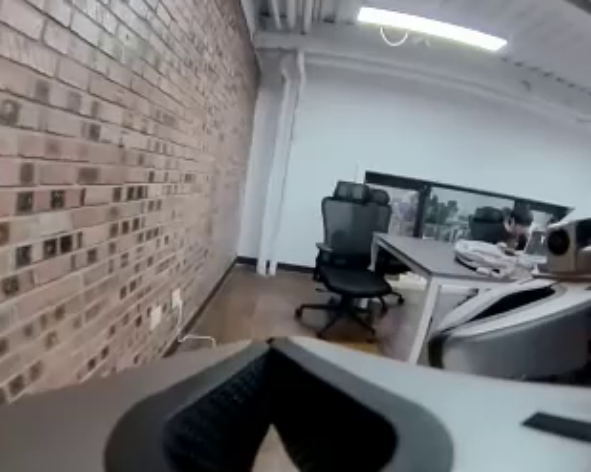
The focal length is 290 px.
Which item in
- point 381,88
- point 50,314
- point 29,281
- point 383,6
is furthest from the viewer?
point 381,88

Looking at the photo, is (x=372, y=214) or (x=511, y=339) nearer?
(x=511, y=339)

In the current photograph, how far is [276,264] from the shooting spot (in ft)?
11.114

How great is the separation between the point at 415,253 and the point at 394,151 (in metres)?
1.865

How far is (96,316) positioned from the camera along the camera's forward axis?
769 millimetres

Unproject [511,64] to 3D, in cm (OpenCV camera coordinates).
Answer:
(265.2, -193.4, 269.4)

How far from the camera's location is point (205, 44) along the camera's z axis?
1.229 metres

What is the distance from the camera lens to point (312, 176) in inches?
127.48

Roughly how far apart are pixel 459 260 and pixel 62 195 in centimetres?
200.5

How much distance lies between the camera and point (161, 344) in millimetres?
1358

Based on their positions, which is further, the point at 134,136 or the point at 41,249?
the point at 134,136

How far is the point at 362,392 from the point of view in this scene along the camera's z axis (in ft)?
0.229

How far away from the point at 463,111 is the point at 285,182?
2.466 metres

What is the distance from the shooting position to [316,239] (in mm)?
3410

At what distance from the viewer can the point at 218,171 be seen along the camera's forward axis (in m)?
2.004

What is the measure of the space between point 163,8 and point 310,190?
8.532 feet

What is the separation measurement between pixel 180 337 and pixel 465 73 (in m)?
3.558

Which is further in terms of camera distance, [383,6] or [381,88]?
[381,88]

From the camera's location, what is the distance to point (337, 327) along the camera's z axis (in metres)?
2.308

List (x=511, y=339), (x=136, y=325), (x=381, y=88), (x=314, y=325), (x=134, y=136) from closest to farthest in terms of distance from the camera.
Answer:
1. (x=511, y=339)
2. (x=134, y=136)
3. (x=136, y=325)
4. (x=314, y=325)
5. (x=381, y=88)

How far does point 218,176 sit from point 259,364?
206.2 centimetres

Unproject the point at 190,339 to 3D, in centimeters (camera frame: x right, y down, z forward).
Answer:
(-64.6, 66.8, 172.4)

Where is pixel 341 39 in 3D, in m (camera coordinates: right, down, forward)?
(0.485, -1.873, 2.399)
